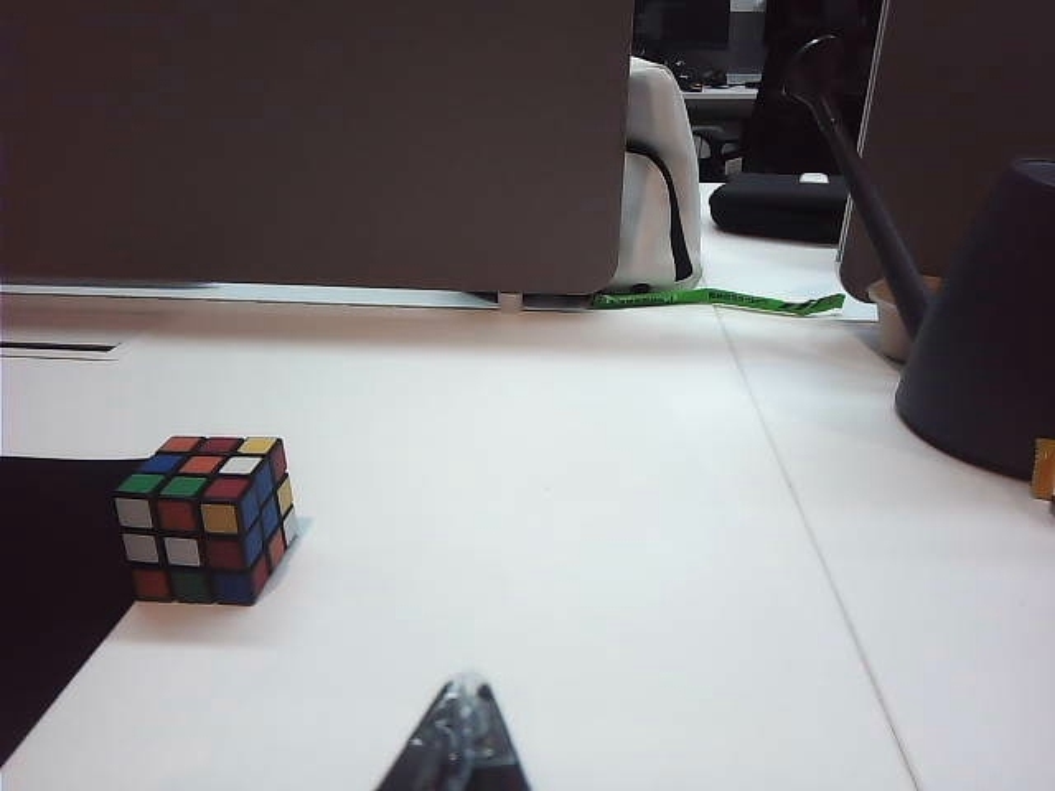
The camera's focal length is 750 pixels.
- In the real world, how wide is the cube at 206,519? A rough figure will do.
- approx. 8 cm
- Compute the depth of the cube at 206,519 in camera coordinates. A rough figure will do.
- approx. 33 cm
